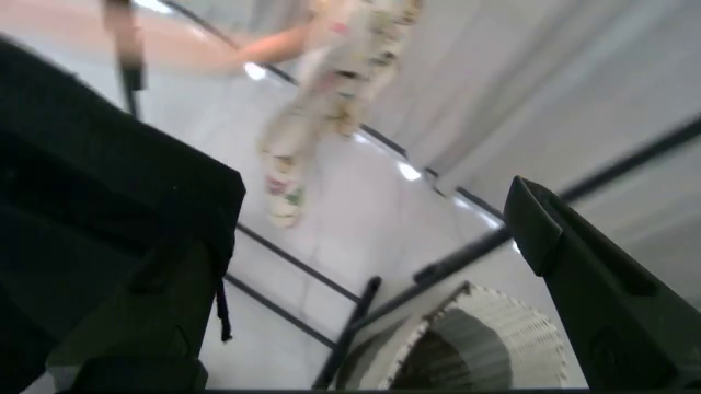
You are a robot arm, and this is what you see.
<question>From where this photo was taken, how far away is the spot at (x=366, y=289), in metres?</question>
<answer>1.18 meters.</answer>
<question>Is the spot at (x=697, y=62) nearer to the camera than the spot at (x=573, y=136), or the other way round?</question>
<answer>The spot at (x=697, y=62).</answer>
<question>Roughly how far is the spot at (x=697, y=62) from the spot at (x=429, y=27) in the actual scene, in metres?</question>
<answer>0.73 meters.</answer>
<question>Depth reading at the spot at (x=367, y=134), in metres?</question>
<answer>1.54 meters.</answer>
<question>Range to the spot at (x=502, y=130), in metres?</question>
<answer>1.23 meters.</answer>
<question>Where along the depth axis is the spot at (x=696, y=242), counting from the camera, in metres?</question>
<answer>1.29 meters.</answer>
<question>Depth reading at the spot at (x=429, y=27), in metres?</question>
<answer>1.18 meters.</answer>
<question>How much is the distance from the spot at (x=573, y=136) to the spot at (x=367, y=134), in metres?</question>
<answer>0.77 meters.</answer>
